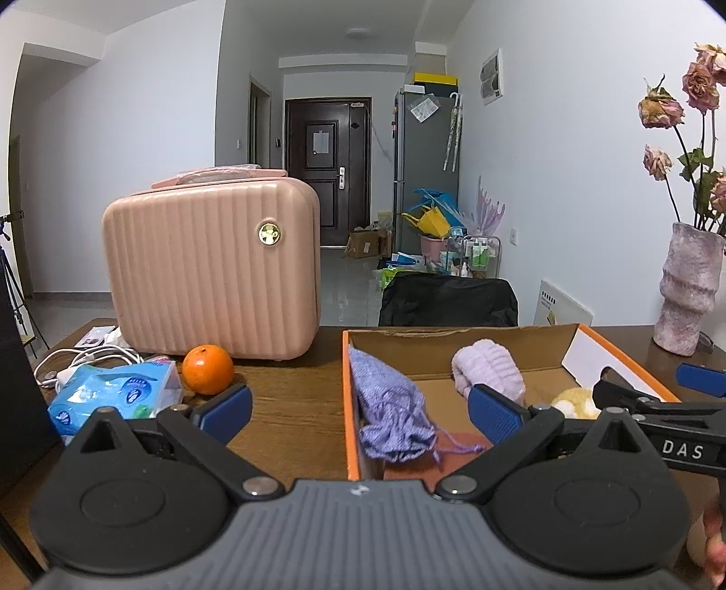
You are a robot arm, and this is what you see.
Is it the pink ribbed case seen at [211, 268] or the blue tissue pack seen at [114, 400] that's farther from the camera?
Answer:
pink ribbed case
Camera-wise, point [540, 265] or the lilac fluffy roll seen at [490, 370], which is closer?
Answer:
lilac fluffy roll seen at [490, 370]
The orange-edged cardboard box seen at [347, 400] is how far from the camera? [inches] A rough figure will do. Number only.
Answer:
10
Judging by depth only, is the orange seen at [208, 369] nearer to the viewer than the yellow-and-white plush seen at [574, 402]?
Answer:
no
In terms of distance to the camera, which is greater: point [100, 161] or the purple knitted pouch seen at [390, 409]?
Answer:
point [100, 161]
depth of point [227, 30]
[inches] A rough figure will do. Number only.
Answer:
76
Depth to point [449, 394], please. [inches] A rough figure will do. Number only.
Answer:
15
